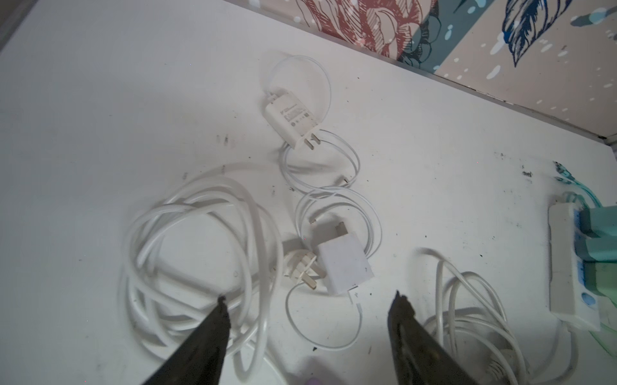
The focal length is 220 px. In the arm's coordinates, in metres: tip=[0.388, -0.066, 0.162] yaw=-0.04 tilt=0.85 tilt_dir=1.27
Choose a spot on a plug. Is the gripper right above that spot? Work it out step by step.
Plug: pixel (288, 115)
Spot straight below the gripper: (266, 289)
Gap right in the picture ≈ 0.013 m
Gap up in the picture ≈ 0.186 m
Picture right, in the arm's axes = (cos(yaw), sin(yaw)) = (cos(-0.04), sin(-0.04)) = (0.999, -0.040)
Picture up, in the arm's axes = (-sin(yaw), cos(yaw)) = (0.040, 0.999)
Move = gap right × picture right + gap up × picture up = 0.013 × (0.999, -0.040) + 0.186 × (0.040, 0.999) = (0.020, 0.185) m
Goal = tip + move = (0.388, -0.066) + (0.020, 0.185) = (0.408, 0.119) m
Distance to move = √(0.020² + 0.185²) = 0.186 m
Lined up (within 0.02 m)? 0.186 ≥ 0.02, so no
